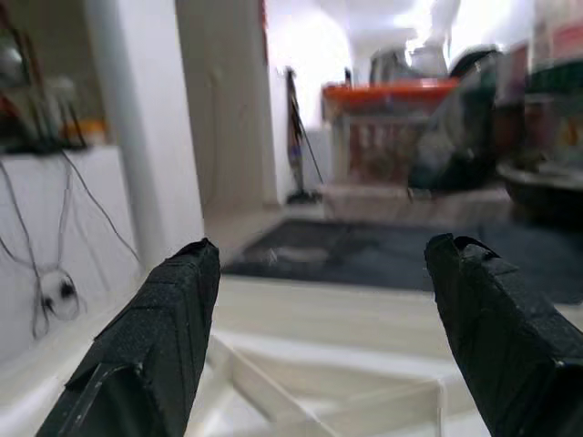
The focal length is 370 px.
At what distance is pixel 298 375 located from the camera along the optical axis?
29.8 cm

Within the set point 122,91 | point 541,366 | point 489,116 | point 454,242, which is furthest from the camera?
point 489,116

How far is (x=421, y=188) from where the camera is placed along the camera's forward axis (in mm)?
1013

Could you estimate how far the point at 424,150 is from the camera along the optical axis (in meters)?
1.008

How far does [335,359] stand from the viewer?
0.318 metres

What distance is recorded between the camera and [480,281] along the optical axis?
79 millimetres

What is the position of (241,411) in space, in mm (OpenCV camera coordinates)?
(-37, 144, 272)

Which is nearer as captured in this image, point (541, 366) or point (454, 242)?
point (541, 366)

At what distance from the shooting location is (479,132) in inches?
39.64

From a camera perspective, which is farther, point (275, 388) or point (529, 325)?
point (275, 388)

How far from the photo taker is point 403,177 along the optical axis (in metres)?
1.045

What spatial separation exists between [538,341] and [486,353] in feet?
0.050

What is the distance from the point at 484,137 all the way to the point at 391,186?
277 millimetres

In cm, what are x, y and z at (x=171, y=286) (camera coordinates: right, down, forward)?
(-2.5, 1.5, 7.8)

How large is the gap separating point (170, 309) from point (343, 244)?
57.5 cm

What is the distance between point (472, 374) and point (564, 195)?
699 millimetres

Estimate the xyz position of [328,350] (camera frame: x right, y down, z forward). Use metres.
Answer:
(0.031, 0.121, 0.332)

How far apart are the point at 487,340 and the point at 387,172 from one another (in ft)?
3.338

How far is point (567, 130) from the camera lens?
2.319 ft

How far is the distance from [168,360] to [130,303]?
0.54 inches

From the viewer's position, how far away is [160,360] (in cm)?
6.5

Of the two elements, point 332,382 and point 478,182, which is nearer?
point 332,382

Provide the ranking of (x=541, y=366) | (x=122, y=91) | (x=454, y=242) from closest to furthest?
1. (x=541, y=366)
2. (x=454, y=242)
3. (x=122, y=91)
